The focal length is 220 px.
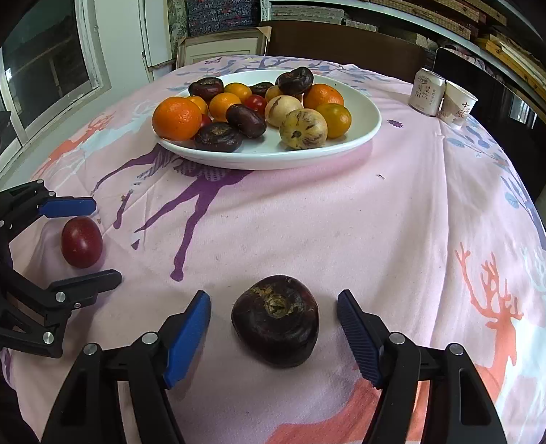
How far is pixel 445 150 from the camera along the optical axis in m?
0.23

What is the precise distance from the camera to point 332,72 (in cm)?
42.2

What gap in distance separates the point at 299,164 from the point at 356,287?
0.319 feet

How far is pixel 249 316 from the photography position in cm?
9.6

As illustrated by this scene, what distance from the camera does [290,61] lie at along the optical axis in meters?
0.48

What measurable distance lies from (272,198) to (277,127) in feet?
0.33

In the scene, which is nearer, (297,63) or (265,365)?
(265,365)

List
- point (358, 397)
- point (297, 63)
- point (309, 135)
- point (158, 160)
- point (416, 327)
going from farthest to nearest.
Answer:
1. point (297, 63)
2. point (158, 160)
3. point (309, 135)
4. point (416, 327)
5. point (358, 397)

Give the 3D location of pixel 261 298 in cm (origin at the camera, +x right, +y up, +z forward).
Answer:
(-0.5, -3.7, 10.4)

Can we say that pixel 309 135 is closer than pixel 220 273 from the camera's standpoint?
No

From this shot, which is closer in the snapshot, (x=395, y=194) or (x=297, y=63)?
(x=395, y=194)

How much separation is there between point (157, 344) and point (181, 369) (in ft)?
0.04

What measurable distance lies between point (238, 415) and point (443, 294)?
0.482 ft

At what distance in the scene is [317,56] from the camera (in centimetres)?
92.3

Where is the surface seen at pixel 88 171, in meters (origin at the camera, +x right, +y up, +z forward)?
(-0.239, 0.071, 0.210)

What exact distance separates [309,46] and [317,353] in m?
1.29

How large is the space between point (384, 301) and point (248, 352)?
8.3 centimetres

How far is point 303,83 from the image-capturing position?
0.662 feet

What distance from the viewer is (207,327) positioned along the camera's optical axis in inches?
4.23

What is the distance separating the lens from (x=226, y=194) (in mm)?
175

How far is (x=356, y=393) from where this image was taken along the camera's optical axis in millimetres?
81

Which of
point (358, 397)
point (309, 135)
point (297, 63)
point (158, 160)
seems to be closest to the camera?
point (358, 397)

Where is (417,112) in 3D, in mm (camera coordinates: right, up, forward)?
(271, 214, 320)
